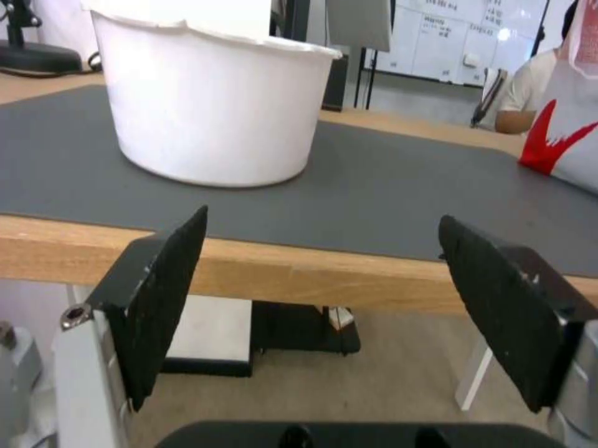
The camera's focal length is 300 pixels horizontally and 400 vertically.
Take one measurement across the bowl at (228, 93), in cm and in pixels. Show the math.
True size: about 18.6 cm
Edge pixels: (107, 93), (324, 93)
Size in the image = 324 - 107 = 217 px
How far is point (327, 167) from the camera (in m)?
0.357
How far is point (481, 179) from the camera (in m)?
0.416
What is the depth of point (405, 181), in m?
0.362
